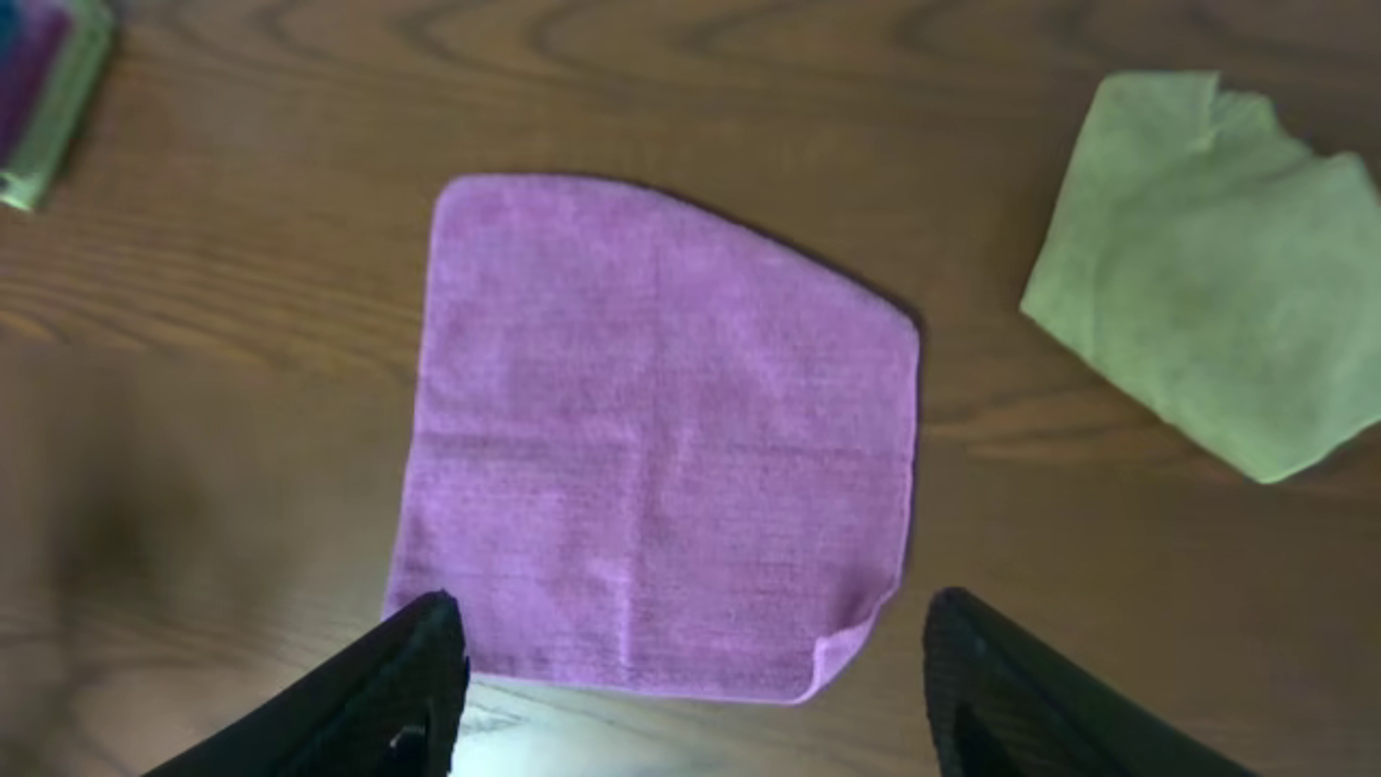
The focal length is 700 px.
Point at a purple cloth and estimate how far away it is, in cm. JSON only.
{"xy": [659, 486], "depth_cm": 39.8}
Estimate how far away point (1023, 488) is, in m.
0.38
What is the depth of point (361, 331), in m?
0.44
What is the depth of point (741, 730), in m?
0.37
